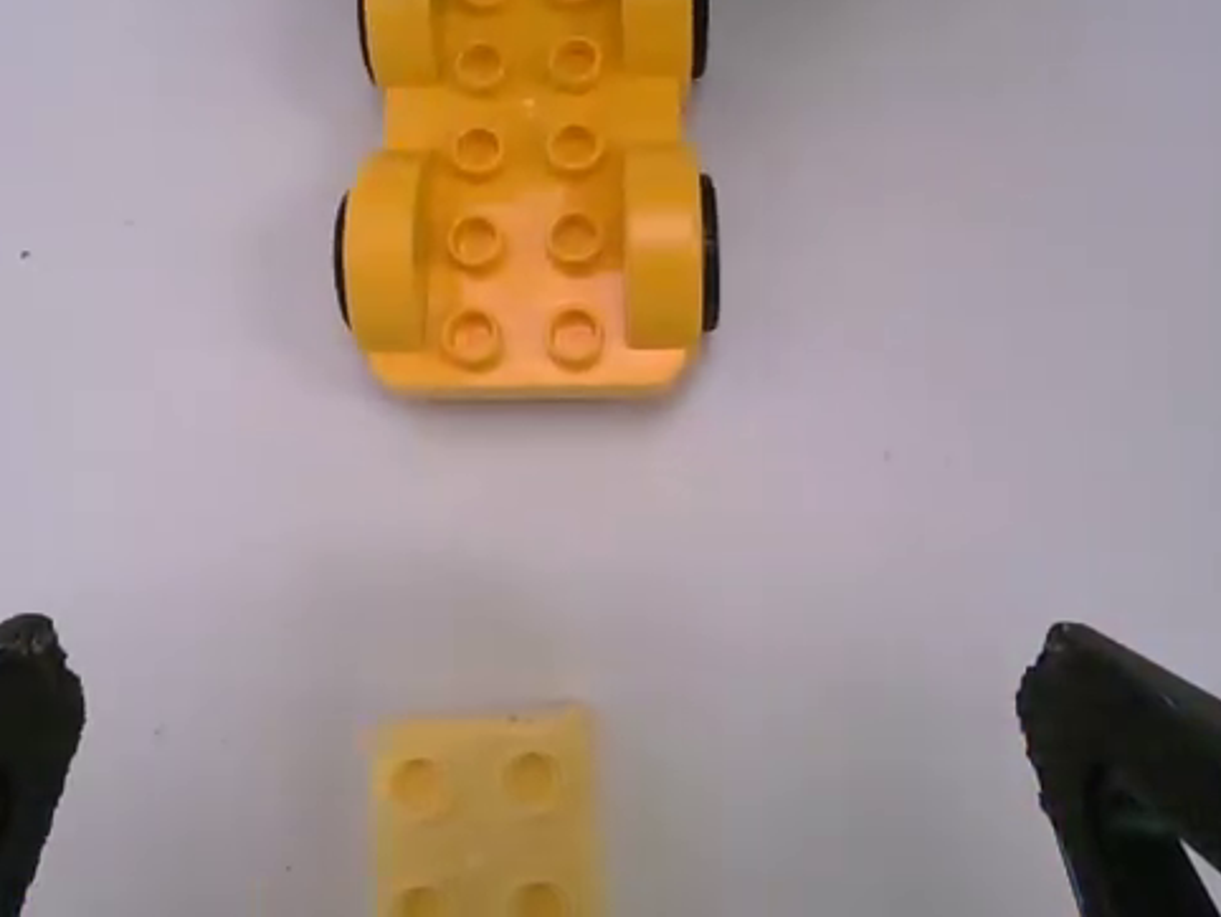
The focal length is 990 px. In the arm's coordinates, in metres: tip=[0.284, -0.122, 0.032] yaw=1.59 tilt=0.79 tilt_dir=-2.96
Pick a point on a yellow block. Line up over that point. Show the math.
Yellow block: at (482, 801)
Going straight down, the gripper lands at: (616, 666)
Gap right in the image ≈ -0.017 m
Gap up in the image ≈ -0.018 m
Image right, in the arm's axes = (cos(yaw), sin(yaw)) = (cos(1.59), sin(1.59)) = (-0.019, 1.000)
Image up, in the arm's axes = (-sin(yaw), cos(yaw)) = (-1.000, -0.019)
Move = gap right · image right + gap up · image up = -0.017 · (-0.019, 1.000) + (-0.018) · (-1.000, -0.019) = (0.018, -0.017) m
Target = tip + move = (0.284, -0.122) + (0.018, -0.017) = (0.302, -0.139) m
Length of the move = √(0.018² + (-0.017)²) = 0.025 m
Lined up before moving (within 0.02 m)? 0.025 ≥ 0.02, so no
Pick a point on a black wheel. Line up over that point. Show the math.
Black wheel: at (708, 188)
Going straight down, the gripper lands at: (616, 666)
Gap right in the image ≈ 0.019 m
Gap up in the image ≈ 0.074 m
Image right, in the arm's axes = (cos(yaw), sin(yaw)) = (cos(1.59), sin(1.59)) = (-0.019, 1.000)
Image up, in the arm's axes = (-sin(yaw), cos(yaw)) = (-1.000, -0.019)
Move = gap right · image right + gap up · image up = 0.019 · (-0.019, 1.000) + 0.074 · (-1.000, -0.019) = (-0.074, 0.018) m
Target = tip + move = (0.284, -0.122) + (-0.074, 0.018) = (0.210, -0.104) m
Length of the move = √((-0.074)² + 0.018²) = 0.076 m
Lined up before moving (within 0.02 m)? 0.076 ≥ 0.02, so no
